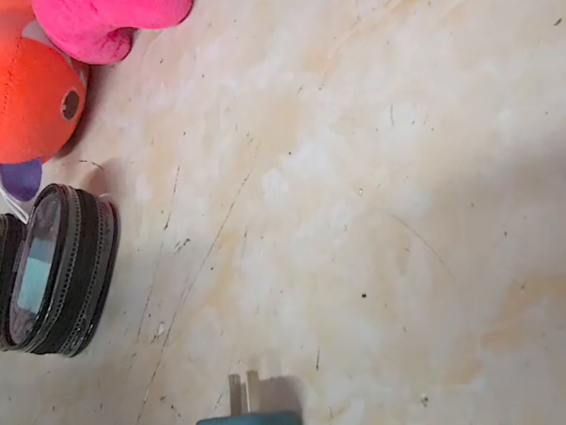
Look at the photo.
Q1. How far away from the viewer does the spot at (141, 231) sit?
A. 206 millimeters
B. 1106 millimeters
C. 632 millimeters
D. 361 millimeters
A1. D.

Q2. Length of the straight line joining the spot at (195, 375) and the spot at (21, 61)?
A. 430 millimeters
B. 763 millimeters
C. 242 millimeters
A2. C.

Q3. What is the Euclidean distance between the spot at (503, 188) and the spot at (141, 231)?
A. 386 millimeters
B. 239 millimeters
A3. B.

